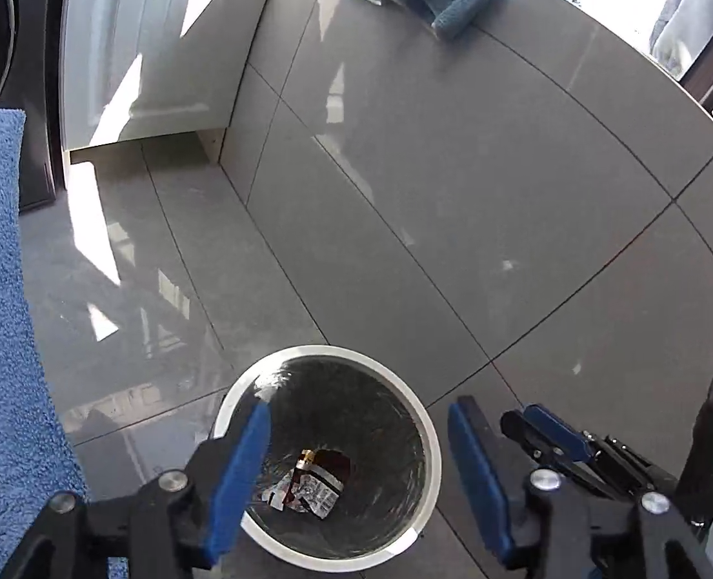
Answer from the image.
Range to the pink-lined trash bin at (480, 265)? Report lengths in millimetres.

There isn't a pink-lined trash bin in this view.

Along the viewing direction, how far away is the round white-rimmed trash bin at (433, 466)? Report lengths in millimetres.

Seen from the camera, the round white-rimmed trash bin at (433, 466) lies at a depth of 411mm.

